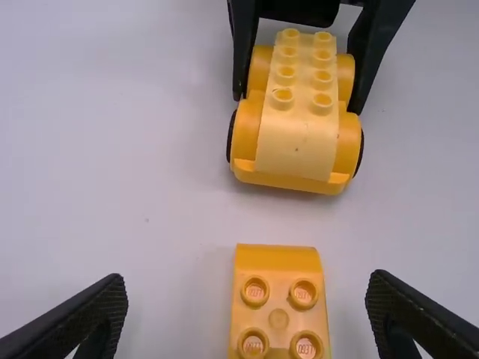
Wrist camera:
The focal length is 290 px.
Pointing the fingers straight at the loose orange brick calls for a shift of one centimetre right and zero centimetres down.
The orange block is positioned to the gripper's right.
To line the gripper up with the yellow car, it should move two centimetres right and three centimetres up.
